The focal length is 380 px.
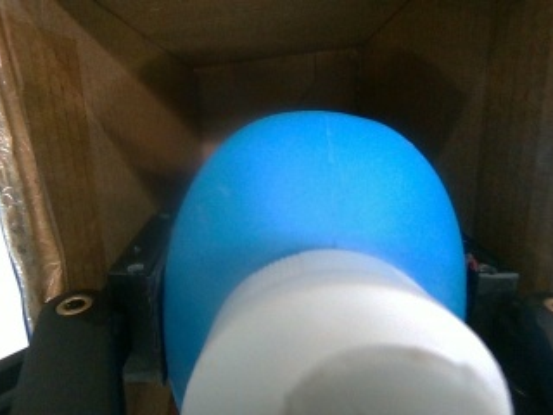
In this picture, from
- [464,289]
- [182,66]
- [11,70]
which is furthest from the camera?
[182,66]

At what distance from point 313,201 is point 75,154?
0.154 feet

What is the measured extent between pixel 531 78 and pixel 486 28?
14 millimetres

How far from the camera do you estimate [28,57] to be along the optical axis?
6.4cm

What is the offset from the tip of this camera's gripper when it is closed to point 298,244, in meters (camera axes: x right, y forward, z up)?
(0.001, -0.043, 0.001)

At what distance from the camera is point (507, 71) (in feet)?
0.274

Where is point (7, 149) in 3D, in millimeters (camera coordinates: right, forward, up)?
(-45, 60, 10)

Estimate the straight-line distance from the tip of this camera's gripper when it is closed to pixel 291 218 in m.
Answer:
0.042

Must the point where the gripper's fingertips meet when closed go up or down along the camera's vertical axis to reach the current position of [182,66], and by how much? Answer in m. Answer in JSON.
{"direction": "up", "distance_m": 0.076}

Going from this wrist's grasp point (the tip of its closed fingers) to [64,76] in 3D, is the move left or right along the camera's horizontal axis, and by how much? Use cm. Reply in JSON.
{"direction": "left", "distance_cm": 4.5}

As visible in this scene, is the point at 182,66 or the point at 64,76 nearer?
the point at 64,76

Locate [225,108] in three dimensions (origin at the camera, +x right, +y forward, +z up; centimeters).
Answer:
(-2.9, 21.1, 5.6)

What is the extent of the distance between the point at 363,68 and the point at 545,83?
0.444ft

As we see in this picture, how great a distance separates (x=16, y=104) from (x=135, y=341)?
0.049 meters

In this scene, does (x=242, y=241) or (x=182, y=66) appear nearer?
(x=242, y=241)

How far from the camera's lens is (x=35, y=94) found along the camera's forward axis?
66 mm

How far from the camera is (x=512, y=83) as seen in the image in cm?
8.2

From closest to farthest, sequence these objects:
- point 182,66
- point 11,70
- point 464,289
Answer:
point 11,70
point 464,289
point 182,66

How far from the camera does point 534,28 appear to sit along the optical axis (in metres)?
0.074

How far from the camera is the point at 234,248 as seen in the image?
0.238 ft

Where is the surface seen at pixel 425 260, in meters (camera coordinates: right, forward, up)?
(0.030, 0.077, -0.011)

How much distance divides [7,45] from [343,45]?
16.9cm

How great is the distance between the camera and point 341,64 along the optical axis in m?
0.207

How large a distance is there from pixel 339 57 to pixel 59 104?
6.55 inches

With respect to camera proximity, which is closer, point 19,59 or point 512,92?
point 19,59

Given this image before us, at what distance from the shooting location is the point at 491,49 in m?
0.082

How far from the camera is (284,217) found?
0.072 metres
